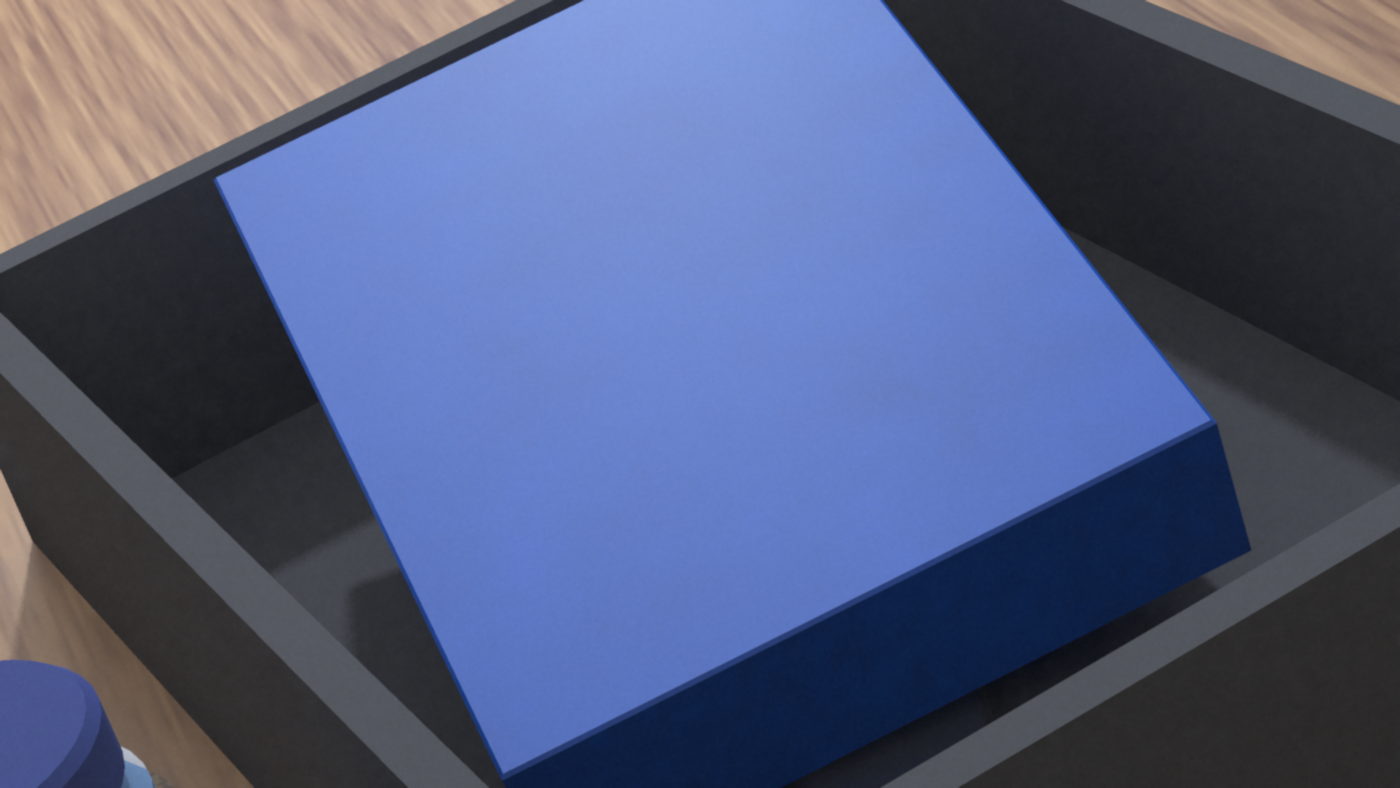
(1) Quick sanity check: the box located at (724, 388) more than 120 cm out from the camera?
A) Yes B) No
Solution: B) No
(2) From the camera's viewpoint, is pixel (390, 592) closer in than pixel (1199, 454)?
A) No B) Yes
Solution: A) No
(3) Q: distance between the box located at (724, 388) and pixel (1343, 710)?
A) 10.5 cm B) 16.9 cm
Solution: B) 16.9 cm
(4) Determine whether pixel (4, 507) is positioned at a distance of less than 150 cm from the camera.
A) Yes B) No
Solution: A) Yes
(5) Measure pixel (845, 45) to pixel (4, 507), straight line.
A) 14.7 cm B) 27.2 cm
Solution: B) 27.2 cm
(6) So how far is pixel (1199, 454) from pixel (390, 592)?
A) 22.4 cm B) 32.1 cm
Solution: A) 22.4 cm
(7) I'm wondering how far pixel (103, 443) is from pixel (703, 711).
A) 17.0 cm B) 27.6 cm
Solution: A) 17.0 cm
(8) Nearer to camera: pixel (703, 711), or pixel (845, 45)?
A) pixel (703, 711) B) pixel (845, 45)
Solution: A) pixel (703, 711)
